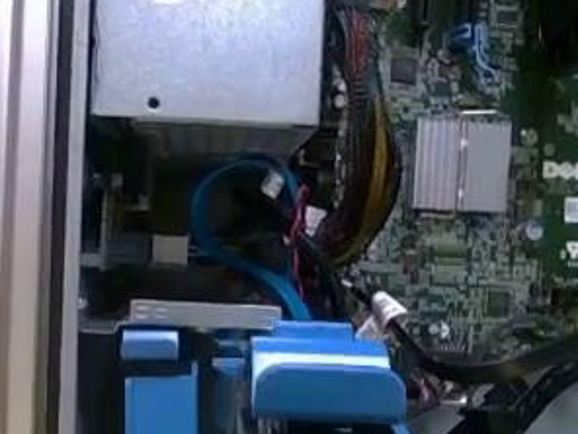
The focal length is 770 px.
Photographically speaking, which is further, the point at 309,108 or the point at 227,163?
the point at 227,163

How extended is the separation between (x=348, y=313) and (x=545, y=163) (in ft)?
0.461

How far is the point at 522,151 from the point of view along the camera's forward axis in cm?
37.4

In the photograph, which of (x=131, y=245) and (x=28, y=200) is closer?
(x=131, y=245)

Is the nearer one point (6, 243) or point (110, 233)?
point (110, 233)

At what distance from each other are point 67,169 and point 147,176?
2.75 inches

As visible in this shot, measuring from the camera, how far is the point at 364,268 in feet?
1.192

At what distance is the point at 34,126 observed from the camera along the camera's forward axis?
371 millimetres

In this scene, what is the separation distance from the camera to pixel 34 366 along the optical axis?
1.194 ft

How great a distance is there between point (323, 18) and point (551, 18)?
159 millimetres

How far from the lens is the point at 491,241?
371 millimetres

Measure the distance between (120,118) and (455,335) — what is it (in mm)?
215

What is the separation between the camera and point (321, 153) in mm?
347

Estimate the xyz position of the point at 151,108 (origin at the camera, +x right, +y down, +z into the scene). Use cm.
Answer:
(-3.8, -2.9, 21.1)

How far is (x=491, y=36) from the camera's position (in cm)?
37.3

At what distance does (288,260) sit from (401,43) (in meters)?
0.138

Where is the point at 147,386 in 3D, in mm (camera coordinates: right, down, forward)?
(-41, 49, 217)

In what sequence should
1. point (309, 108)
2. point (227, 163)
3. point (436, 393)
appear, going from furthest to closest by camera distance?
1. point (436, 393)
2. point (227, 163)
3. point (309, 108)

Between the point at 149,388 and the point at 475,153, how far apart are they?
20.6 cm

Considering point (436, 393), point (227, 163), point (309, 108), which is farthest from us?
point (436, 393)

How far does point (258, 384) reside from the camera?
0.331ft

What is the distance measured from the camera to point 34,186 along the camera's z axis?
1.212 feet

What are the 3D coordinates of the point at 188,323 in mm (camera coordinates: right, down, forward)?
(-29, 31, 219)
